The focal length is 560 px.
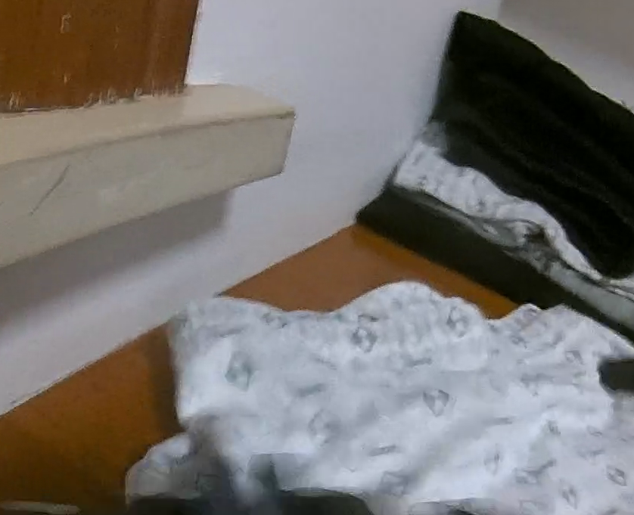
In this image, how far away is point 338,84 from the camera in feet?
1.080

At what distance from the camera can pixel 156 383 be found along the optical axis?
23.0 cm

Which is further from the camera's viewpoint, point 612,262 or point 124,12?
point 612,262

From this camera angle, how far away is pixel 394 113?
0.435m

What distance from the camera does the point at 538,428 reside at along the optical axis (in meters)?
0.202

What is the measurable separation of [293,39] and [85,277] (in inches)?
5.97

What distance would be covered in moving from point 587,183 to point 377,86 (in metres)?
0.199

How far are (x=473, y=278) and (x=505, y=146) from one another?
12.4cm

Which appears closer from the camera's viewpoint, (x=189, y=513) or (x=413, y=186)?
(x=189, y=513)

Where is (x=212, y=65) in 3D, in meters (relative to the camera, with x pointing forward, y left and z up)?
(0.219, 0.040, 0.079)

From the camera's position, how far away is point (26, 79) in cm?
13.6

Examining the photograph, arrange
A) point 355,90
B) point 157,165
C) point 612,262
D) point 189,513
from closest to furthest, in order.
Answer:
point 189,513 < point 157,165 < point 355,90 < point 612,262

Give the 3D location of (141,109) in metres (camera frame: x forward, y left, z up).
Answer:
(0.167, 0.053, 0.047)

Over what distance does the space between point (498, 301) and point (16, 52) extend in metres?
0.352

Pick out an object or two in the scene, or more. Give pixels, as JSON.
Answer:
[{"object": "crumpled white patterned cotton garment", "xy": [424, 412]}]

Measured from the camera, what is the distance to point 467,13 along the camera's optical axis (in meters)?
0.477

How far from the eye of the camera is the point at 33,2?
0.127 m

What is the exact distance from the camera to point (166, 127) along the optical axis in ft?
0.526
